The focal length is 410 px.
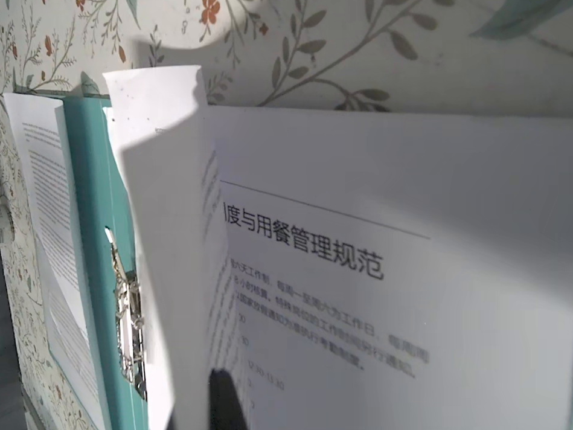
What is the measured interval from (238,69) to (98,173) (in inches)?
5.91

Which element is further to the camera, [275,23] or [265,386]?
[265,386]

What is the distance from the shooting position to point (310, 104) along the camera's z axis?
0.14m

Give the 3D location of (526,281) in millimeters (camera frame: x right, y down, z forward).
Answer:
(53, 13, 109)

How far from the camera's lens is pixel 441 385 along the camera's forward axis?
0.437 ft

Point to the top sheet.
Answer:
(170, 247)

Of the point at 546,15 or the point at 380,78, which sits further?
the point at 380,78

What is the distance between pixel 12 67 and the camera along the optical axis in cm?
36.9

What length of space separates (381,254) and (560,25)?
6.8cm

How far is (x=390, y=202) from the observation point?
125 millimetres

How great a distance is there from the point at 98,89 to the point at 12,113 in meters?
0.20

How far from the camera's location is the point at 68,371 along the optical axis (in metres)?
0.43

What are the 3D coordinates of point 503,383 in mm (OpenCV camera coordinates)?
(52, 38, 121)

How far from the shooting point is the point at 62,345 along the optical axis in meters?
0.44

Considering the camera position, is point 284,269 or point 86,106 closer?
point 284,269

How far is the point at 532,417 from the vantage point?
11.9cm

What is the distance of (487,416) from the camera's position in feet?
0.41

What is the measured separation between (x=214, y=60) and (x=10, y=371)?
0.81 m
